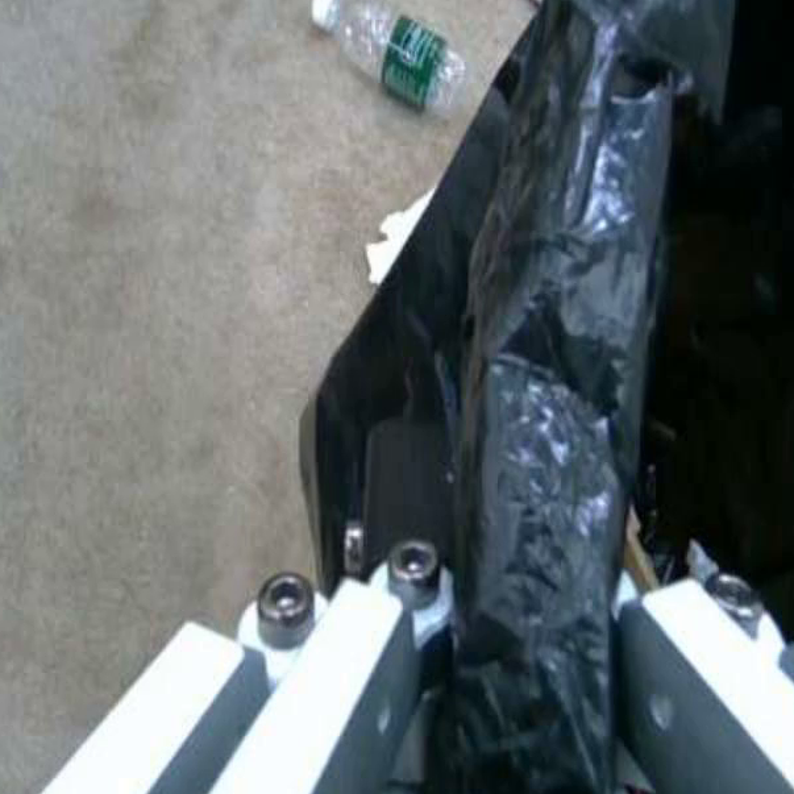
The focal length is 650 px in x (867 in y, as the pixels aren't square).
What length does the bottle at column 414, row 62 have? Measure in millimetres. Approximately 168 mm
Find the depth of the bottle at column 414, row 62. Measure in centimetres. Approximately 66 cm
